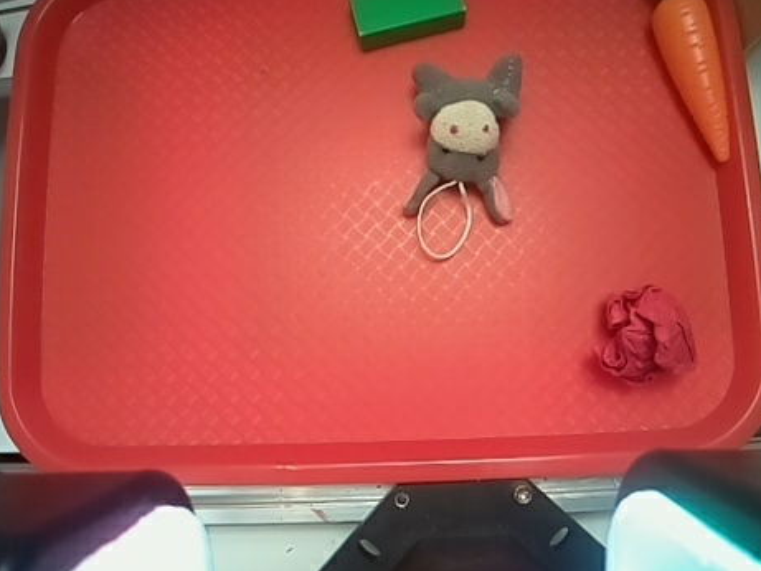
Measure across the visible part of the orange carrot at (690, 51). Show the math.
Real size ≈ 2.8 cm
Opposite edges: (663, 59), (717, 44)
Size in pixels = √((717 − 663)² + (59 − 44)²) = 56 px
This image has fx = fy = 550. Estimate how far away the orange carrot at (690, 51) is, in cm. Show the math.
Depth = focal length × real size ÷ size in pixels = 550 × 2.8 ÷ 56 = 27.5 cm
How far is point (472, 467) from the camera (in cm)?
26.6
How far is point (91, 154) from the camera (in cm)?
30.2
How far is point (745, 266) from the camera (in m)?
0.275
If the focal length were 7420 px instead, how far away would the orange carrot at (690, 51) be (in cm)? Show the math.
Depth = focal length × real size ÷ size in pixels = 7420 × 2.8 ÷ 56 = 371.0 cm
